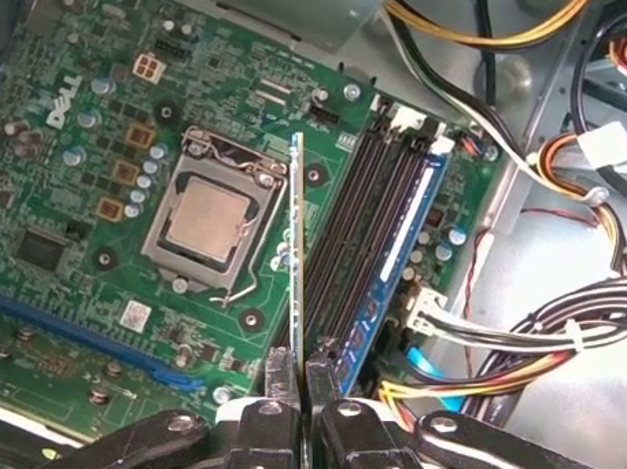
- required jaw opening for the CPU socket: 5.0 centimeters
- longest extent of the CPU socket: 7.2 centimeters
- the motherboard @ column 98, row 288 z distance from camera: 25.8 centimeters
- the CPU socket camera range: 25.2 centimeters
